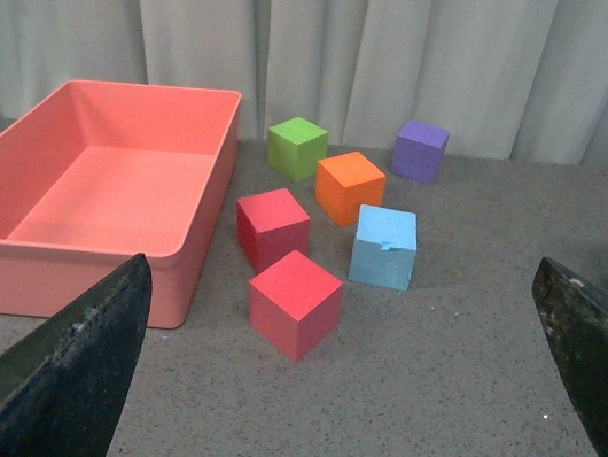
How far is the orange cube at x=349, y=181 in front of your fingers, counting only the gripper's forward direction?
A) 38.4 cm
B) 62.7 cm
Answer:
A
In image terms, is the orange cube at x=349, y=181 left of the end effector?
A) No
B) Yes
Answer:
A
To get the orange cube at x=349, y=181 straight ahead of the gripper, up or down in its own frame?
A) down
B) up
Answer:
A
